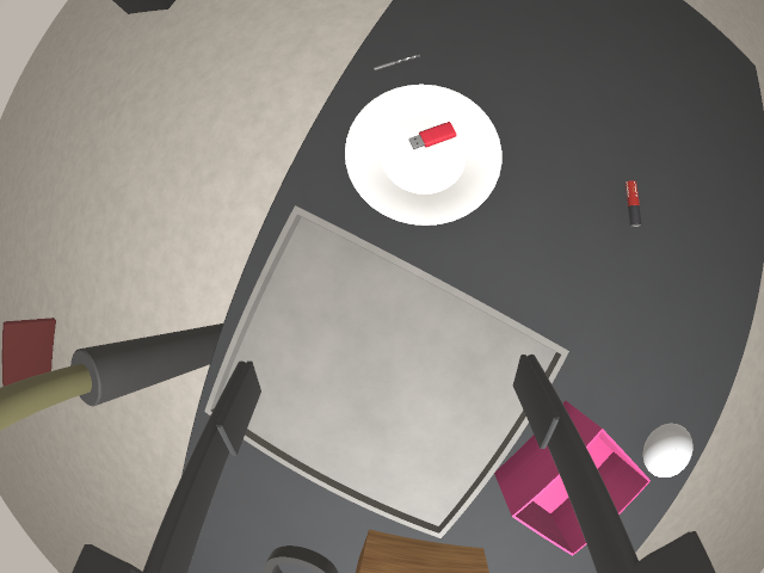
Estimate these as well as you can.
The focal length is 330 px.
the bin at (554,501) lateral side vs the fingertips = right
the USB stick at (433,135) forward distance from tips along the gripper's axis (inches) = 10.1
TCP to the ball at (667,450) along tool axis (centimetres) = 5.4
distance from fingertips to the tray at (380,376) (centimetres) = 22.3
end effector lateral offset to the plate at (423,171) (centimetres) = right: 4.0
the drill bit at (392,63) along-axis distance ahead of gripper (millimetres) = 314
